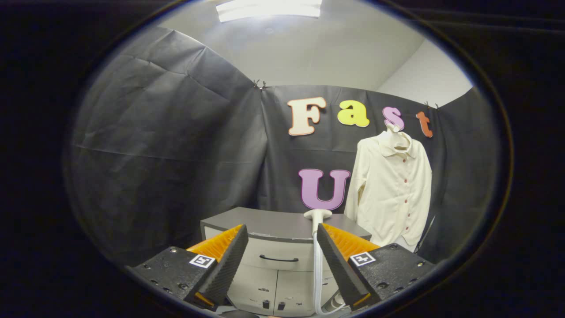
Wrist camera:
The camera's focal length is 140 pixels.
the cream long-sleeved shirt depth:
46 centimetres.
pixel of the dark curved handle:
column 278, row 259
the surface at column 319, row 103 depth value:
92 centimetres.
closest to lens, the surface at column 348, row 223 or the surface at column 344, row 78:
The surface at column 348, row 223.
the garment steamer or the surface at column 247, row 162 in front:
The garment steamer.
